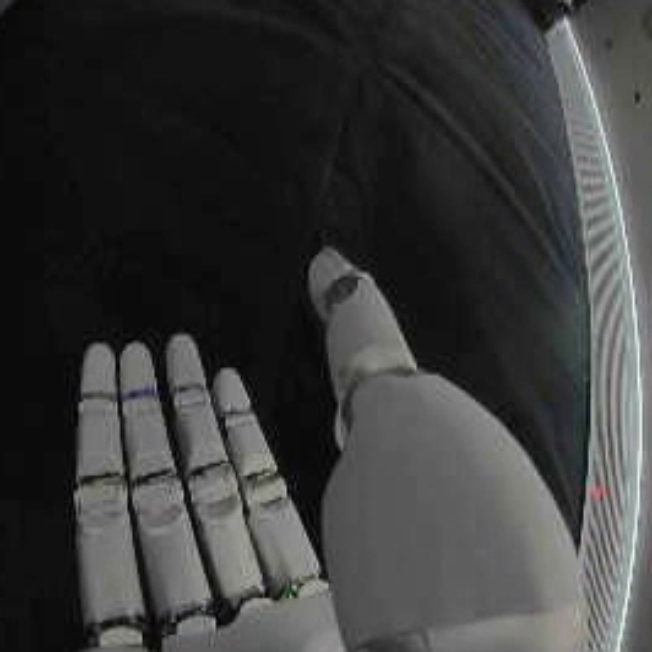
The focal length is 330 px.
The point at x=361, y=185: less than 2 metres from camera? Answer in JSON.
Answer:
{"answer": true}
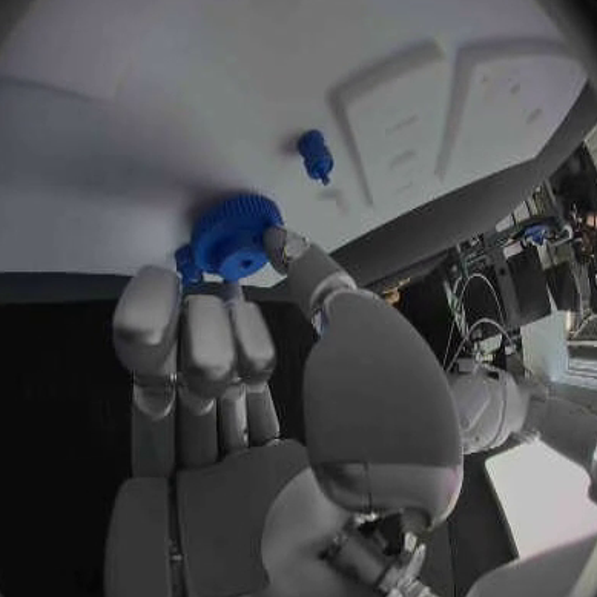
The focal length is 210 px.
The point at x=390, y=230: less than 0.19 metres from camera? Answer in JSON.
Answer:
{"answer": false}
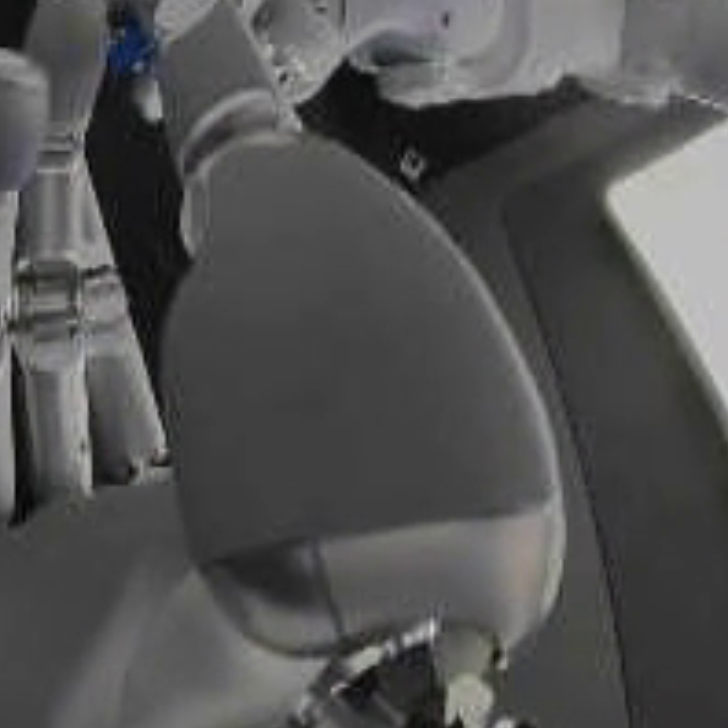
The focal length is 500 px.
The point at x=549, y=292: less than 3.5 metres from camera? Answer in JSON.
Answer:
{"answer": true}
